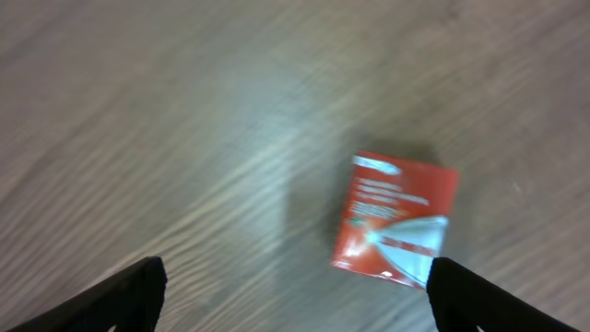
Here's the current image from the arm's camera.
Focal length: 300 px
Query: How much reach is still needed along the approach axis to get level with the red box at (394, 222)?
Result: about 10 cm
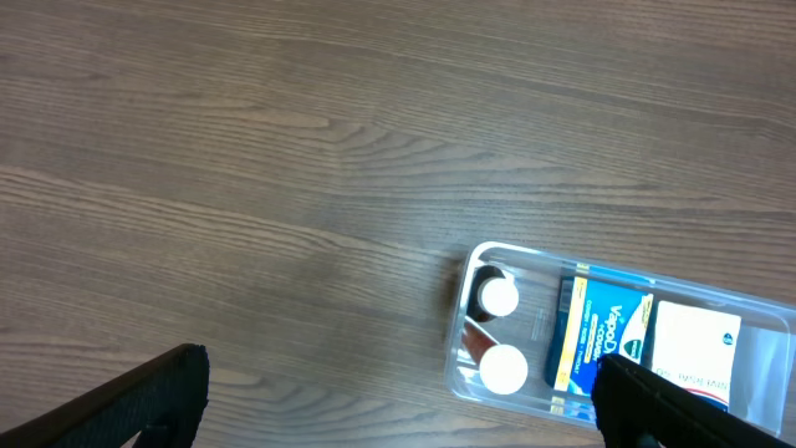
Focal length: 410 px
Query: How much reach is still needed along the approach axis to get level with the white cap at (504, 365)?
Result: about 14 cm
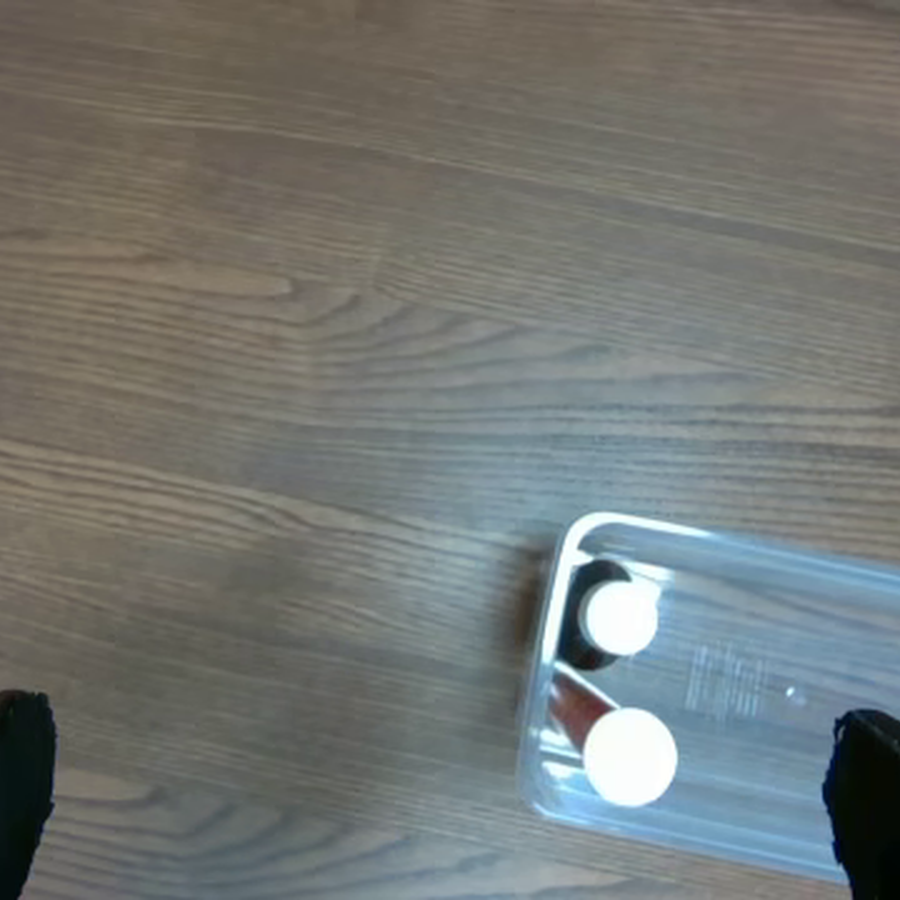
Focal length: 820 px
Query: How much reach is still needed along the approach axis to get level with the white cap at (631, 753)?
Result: about 15 cm
